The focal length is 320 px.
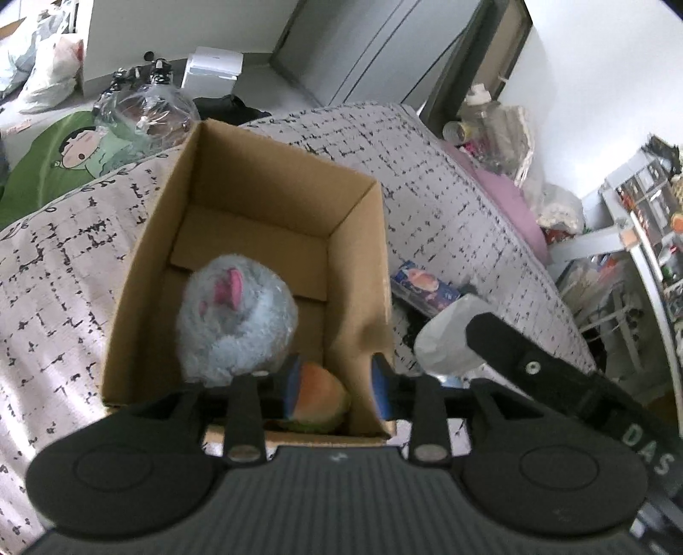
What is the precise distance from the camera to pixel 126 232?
0.224 metres

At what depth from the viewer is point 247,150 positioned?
0.729 feet

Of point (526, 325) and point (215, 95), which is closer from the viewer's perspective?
point (526, 325)

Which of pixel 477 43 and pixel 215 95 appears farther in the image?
pixel 215 95

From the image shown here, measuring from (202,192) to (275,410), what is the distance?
0.225 metres

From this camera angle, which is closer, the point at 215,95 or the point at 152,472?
the point at 152,472

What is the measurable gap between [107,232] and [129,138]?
783 millimetres

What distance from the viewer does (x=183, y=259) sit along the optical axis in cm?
23.9

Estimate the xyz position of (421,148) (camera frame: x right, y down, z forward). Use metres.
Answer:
(0.146, -0.238, 0.506)

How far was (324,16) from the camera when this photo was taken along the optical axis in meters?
1.003

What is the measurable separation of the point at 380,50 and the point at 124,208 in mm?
1177

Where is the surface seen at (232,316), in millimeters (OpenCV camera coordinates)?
(-64, 19, 186)

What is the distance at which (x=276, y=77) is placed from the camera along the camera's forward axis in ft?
4.155

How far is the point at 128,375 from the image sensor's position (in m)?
0.154

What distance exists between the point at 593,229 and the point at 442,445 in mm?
1114

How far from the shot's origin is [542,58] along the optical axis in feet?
2.134

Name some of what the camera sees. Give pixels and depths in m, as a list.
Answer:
- bed cover (64,273): 0.182 m
- open box (251,240): 0.279 m
- fluffy blue ball toy (235,315): 0.188 m

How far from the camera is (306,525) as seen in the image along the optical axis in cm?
4.1
